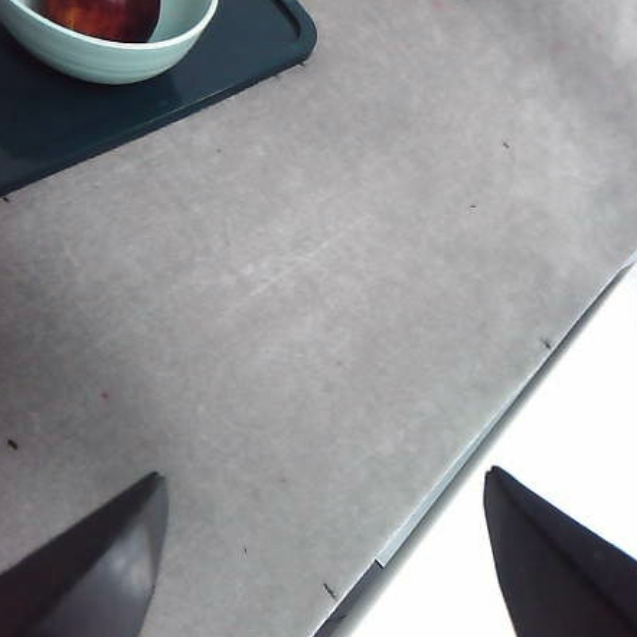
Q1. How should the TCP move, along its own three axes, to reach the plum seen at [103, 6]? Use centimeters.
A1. left 11.4 centimeters, up 10.8 centimeters, forward 26.0 centimeters

